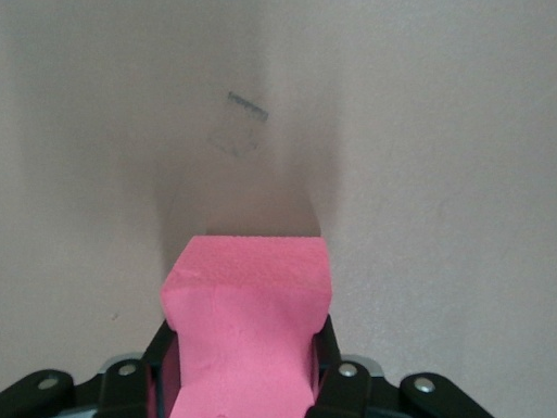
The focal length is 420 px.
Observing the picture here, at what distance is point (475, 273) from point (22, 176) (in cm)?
21.4

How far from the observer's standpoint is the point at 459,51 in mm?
176

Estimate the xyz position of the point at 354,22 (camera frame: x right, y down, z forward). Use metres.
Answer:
(0.032, -0.079, 0.175)

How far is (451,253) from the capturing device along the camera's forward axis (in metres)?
0.20

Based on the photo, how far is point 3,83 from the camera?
183 millimetres

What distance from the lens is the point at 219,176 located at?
19.0 cm

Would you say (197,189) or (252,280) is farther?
(197,189)

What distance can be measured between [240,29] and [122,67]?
54mm

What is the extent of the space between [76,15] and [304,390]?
0.18 m

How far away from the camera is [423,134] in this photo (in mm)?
184

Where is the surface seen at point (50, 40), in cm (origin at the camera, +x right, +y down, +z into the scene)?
(-9.9, -7.3, 17.8)

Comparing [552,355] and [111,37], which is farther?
[552,355]

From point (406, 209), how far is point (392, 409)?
0.333 ft

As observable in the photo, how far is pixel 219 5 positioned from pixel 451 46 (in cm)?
9.9

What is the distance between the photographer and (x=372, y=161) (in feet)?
0.61

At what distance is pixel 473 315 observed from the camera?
201 mm

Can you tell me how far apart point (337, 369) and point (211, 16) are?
146 mm

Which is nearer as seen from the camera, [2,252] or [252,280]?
[252,280]

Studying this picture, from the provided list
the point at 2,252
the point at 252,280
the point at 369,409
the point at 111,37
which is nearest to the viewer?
the point at 369,409

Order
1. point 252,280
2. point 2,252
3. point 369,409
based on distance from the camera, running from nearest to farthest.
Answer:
point 369,409 < point 252,280 < point 2,252

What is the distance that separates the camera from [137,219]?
0.638 ft

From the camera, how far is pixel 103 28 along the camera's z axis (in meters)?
0.18

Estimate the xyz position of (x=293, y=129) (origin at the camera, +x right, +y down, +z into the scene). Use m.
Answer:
(0.007, -0.035, 0.185)
